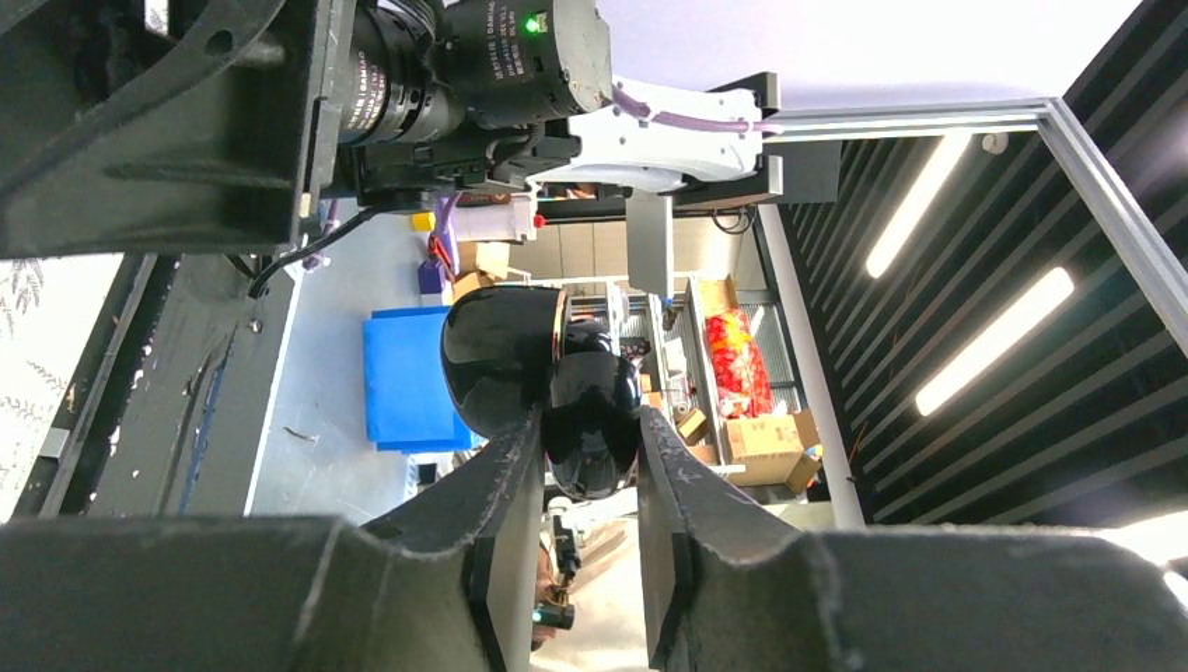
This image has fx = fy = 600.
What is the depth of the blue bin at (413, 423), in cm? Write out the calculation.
True size ≈ 15.2 cm
Opposite edges: (412, 308), (425, 451)
Apparent size = sqrt((425 - 412)^2 + (451 - 308)^2) = 144 px
Distance = focal length * true size / apparent size = 600 * 15.2 / 144 = 63.3 cm
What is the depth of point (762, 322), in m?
4.587
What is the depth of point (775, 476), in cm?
399.9
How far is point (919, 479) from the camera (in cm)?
345.8
